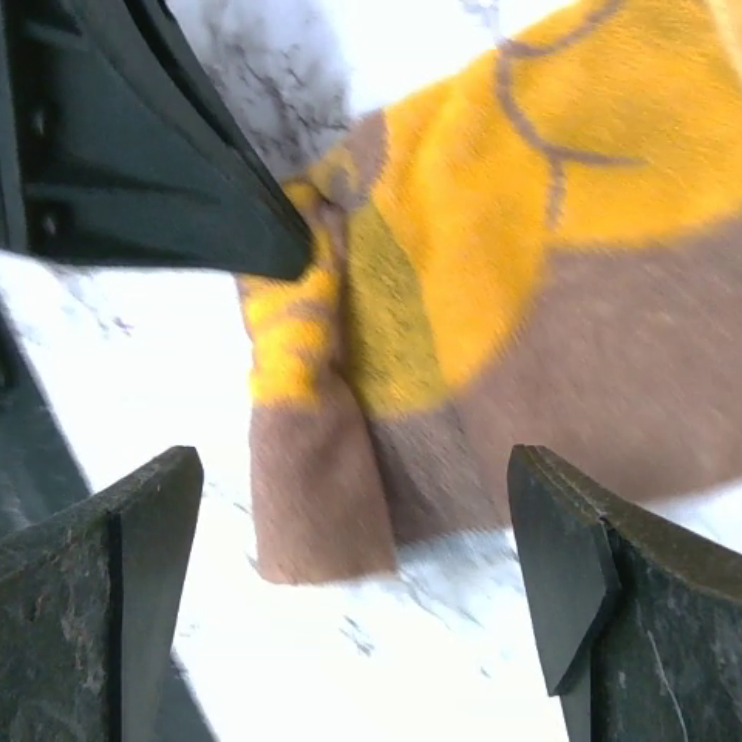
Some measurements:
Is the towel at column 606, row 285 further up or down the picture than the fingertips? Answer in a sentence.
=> In the picture, the towel at column 606, row 285 appears further up.
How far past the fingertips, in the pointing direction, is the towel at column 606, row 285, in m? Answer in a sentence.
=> Looking down the gripper's axis, the fingertips are behind the towel by 0.044 m.
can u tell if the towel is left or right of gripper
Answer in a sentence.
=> Compared with the jaws, the towel is off to the right.
